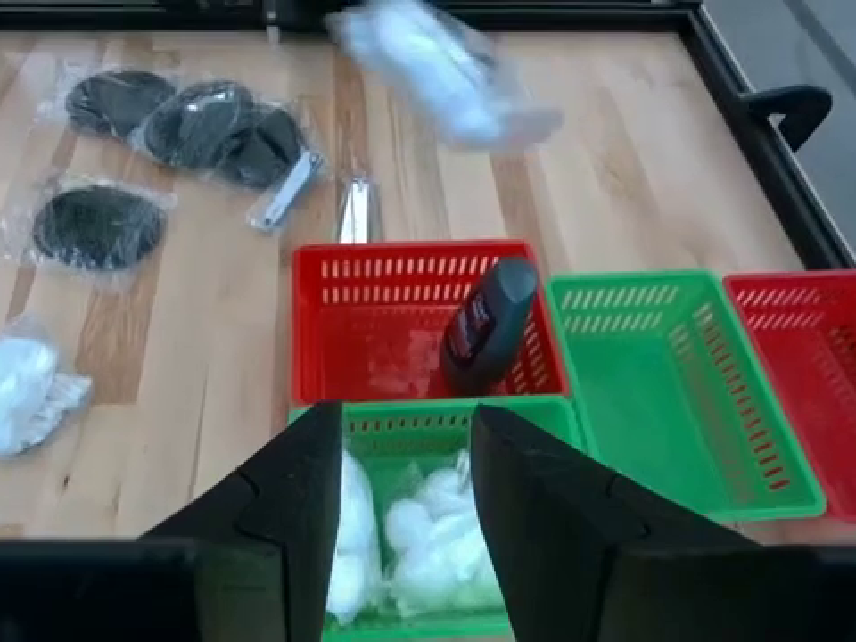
Test item: indicate whether the green tray at [685, 427] is located left or right of the gripper.
=> Right.
How deep is the green tray at [685, 427] relative to the fingertips, in the gripper's pointing direction? Report lengths in mm.
=> 225 mm.
